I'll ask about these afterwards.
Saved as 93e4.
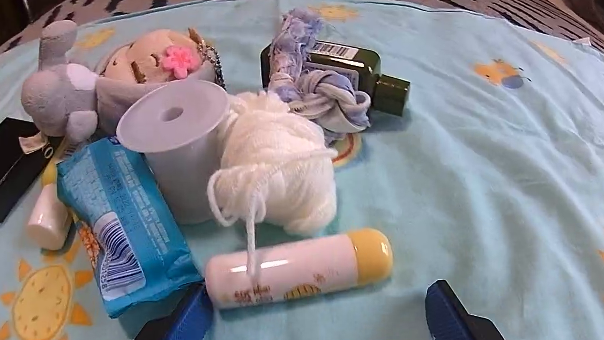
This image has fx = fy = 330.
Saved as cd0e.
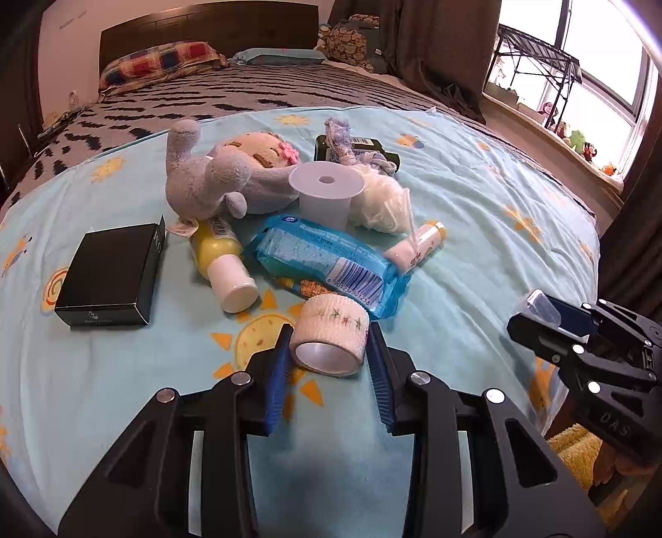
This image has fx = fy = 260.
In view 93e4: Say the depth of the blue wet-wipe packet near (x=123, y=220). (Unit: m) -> 0.110 m
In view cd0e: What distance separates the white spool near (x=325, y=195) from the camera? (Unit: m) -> 0.145 m
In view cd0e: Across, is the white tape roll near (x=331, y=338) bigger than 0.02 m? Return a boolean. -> true
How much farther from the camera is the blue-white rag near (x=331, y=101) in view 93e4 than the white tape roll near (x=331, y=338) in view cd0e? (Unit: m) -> 0.046 m
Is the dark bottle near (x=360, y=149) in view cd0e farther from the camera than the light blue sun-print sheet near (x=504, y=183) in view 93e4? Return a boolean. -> true
